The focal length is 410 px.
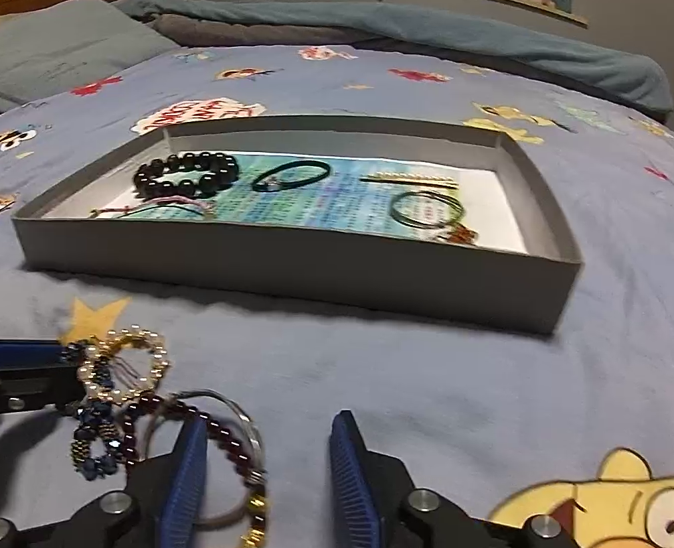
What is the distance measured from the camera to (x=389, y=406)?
0.132 meters

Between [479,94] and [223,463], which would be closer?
[223,463]

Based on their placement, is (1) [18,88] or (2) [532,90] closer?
(1) [18,88]

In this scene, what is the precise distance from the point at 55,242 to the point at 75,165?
0.214m

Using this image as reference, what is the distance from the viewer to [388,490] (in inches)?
3.21

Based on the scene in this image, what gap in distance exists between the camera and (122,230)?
0.559 feet

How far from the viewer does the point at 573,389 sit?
13.4 centimetres

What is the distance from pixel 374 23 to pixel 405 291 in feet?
3.770

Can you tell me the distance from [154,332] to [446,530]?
0.140m

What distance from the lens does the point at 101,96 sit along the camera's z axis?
1.955 ft

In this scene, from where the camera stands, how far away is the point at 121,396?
137mm

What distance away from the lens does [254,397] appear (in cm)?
13.7

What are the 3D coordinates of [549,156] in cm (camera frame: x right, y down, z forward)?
(22.2, -12.4, 37.2)

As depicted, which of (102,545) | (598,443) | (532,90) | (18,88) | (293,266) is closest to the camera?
(102,545)

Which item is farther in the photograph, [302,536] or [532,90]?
[532,90]

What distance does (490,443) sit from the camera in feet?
0.395

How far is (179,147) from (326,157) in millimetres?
135

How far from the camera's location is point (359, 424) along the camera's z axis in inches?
5.03

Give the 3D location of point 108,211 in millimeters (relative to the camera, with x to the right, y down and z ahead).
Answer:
(-160, -49, 260)

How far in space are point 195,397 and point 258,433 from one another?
0.095 feet

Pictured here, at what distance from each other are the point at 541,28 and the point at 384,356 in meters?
2.440

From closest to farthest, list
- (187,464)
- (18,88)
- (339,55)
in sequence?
(187,464) < (18,88) < (339,55)

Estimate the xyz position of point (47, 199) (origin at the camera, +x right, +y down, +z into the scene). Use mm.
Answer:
(-185, -55, 219)
